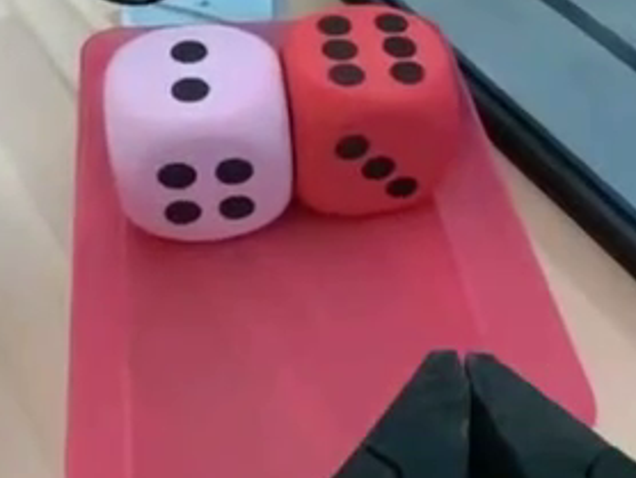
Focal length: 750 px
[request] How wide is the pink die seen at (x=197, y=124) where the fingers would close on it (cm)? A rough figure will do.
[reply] Maybe 8 centimeters.
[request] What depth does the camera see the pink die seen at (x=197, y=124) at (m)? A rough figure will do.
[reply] I'd estimate 0.32 meters.
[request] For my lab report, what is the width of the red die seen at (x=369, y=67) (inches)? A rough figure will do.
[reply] About 3 inches, judging by the image.
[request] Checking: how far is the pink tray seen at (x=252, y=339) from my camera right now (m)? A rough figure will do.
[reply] It's about 0.35 meters away.
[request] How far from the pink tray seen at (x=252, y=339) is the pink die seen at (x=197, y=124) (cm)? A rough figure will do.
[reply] That's roughly 10 centimeters.
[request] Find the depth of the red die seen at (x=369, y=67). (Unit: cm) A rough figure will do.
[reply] Approximately 35 centimeters.
